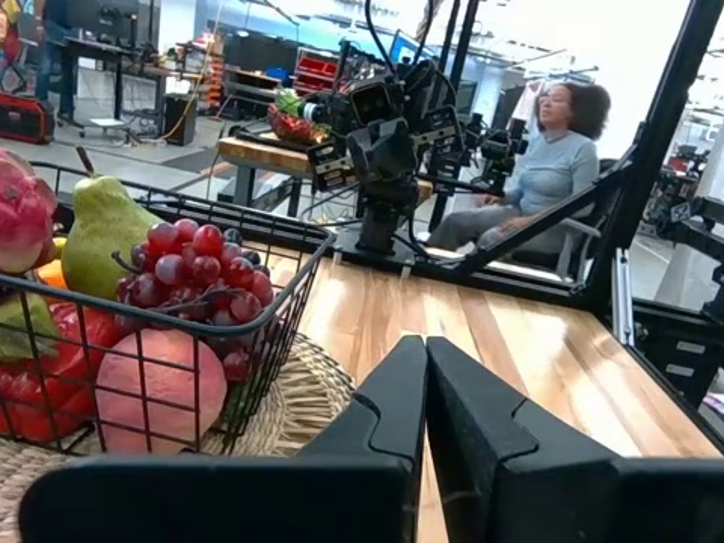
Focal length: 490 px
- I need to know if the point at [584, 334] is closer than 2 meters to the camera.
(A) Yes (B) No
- A
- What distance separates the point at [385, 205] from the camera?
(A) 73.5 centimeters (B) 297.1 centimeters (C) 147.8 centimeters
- A
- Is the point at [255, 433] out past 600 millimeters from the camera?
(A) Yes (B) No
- B
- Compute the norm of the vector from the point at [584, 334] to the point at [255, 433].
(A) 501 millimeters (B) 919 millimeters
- A
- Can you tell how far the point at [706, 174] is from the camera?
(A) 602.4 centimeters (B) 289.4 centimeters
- B
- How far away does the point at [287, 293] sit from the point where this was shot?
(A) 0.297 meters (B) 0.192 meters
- A
